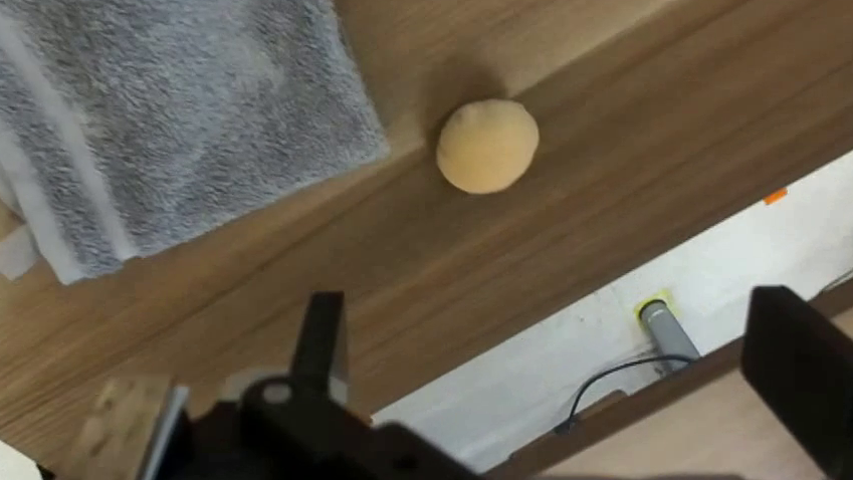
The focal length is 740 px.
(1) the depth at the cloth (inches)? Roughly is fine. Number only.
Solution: 12
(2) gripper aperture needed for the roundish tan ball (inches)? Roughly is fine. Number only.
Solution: 2
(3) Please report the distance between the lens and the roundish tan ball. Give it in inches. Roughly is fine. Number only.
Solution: 14
